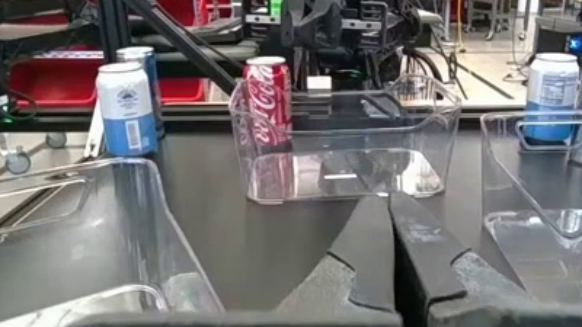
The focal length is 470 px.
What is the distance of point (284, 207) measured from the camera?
0.518 metres

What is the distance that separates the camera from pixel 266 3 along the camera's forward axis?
59.2cm

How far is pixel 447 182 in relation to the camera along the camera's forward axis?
54.7 cm

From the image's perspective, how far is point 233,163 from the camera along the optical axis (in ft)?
2.108

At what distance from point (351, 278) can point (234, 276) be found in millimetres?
355

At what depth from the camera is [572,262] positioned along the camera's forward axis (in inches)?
15.09

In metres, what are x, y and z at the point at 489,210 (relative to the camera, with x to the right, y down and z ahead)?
(0.200, 0.047, 0.462)

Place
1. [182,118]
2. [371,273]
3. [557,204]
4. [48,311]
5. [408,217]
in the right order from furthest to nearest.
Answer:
1. [182,118]
2. [557,204]
3. [48,311]
4. [408,217]
5. [371,273]

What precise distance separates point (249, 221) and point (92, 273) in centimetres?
14.9

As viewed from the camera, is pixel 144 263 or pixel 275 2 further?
pixel 275 2

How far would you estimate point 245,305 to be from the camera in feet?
1.238

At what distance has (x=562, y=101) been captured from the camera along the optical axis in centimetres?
61.6

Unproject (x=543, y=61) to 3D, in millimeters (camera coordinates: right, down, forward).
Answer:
(353, -142, 623)

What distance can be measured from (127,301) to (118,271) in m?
0.045

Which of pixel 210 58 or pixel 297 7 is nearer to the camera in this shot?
pixel 297 7

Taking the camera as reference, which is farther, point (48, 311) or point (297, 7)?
point (297, 7)

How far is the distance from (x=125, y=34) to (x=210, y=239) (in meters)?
0.419

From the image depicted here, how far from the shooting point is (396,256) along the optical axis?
0.083 m

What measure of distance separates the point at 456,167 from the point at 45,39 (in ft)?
1.956

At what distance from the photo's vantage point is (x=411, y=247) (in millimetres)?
77

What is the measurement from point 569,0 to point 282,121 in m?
4.756

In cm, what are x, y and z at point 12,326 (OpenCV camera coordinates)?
(-20.8, 12.2, 37.9)

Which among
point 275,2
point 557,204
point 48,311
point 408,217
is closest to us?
point 408,217
